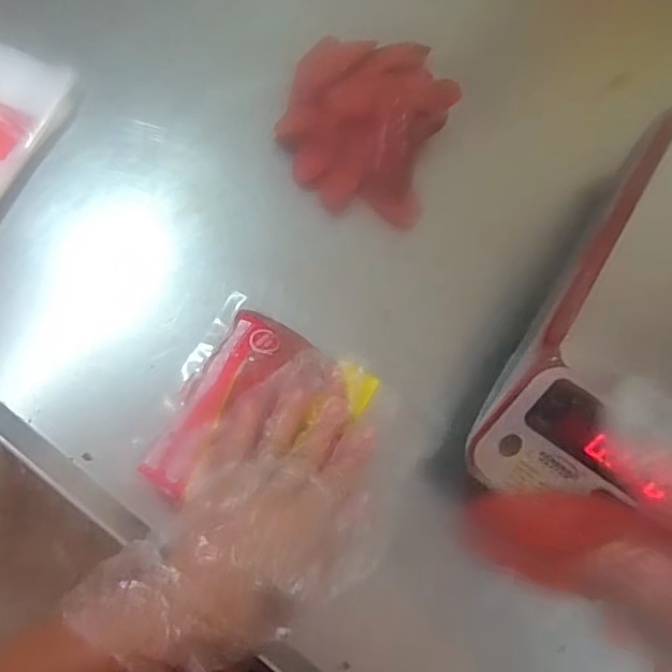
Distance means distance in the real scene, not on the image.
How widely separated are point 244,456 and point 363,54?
1.148 ft

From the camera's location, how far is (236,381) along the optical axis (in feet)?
1.328

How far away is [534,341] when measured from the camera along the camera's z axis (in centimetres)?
40.1

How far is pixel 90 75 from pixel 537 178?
95.8cm

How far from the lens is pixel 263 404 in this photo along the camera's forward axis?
39.0 cm

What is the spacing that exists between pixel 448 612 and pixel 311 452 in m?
0.141

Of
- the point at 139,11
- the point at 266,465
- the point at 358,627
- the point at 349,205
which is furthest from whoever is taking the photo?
the point at 139,11

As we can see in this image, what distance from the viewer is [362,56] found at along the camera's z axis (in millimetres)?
508

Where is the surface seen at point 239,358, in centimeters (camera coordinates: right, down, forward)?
(-6.6, 1.4, 41.2)

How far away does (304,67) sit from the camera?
1.677 feet

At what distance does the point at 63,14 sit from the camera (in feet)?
1.767

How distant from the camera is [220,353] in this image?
1.378 ft

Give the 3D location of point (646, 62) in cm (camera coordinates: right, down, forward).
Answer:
(52.6, -47.3, 109.5)

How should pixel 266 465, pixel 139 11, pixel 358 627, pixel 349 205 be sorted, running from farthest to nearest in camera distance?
pixel 139 11 > pixel 349 205 > pixel 358 627 > pixel 266 465

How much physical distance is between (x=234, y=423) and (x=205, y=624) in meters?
0.121

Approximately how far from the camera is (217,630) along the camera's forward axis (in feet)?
1.005

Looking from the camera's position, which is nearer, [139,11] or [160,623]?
[160,623]

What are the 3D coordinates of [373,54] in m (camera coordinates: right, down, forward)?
(0.030, -0.241, 0.513)

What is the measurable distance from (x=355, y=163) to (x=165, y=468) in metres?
0.271

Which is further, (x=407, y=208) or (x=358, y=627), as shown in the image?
(x=407, y=208)

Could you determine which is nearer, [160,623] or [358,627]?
[160,623]

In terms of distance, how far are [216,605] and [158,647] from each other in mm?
34

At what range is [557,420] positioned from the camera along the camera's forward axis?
0.382m
